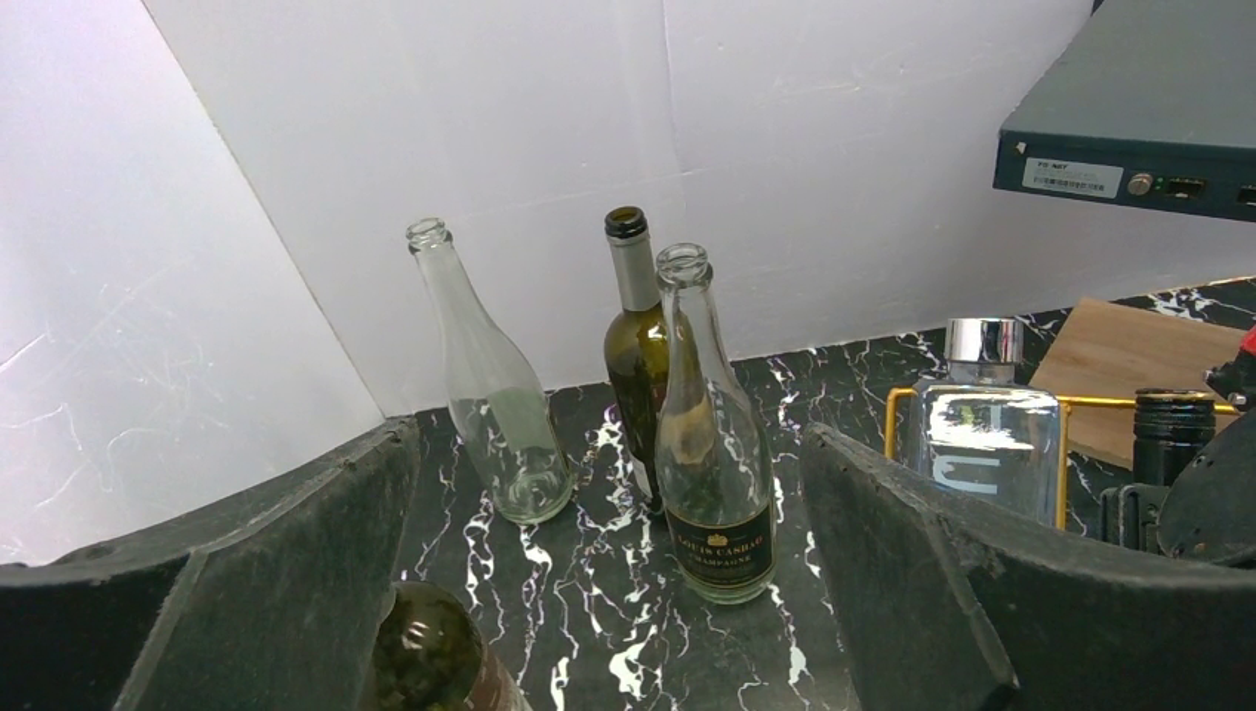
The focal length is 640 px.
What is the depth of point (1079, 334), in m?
0.647
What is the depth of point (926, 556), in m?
0.090
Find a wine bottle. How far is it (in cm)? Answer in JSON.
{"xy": [634, 347], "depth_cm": 46.6}
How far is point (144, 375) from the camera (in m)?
0.468
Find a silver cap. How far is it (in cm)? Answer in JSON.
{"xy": [982, 339], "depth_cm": 31.0}
